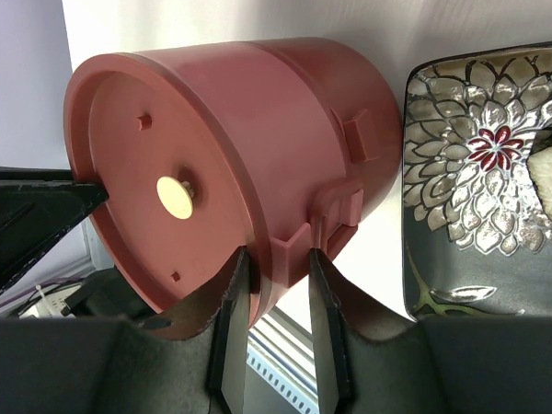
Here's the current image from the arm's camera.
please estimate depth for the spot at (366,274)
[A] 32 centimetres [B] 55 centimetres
A
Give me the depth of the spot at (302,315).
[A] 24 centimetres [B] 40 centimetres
B
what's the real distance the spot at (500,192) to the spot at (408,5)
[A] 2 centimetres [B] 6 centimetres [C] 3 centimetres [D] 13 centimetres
D
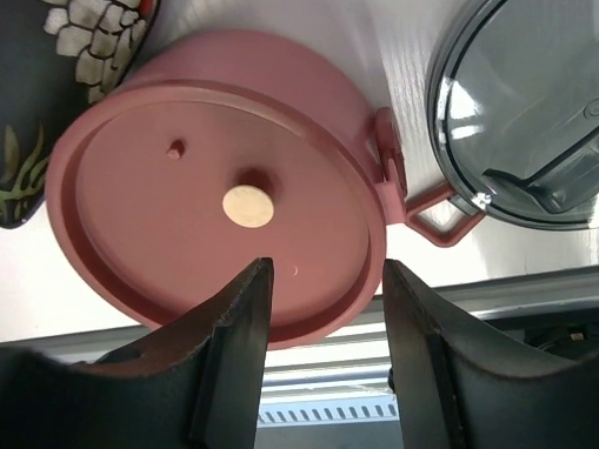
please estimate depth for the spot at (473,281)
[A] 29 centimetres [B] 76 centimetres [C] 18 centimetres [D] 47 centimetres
A
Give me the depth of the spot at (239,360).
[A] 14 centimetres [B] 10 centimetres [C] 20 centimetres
B
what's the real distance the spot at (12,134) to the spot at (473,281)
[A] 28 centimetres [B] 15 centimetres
A
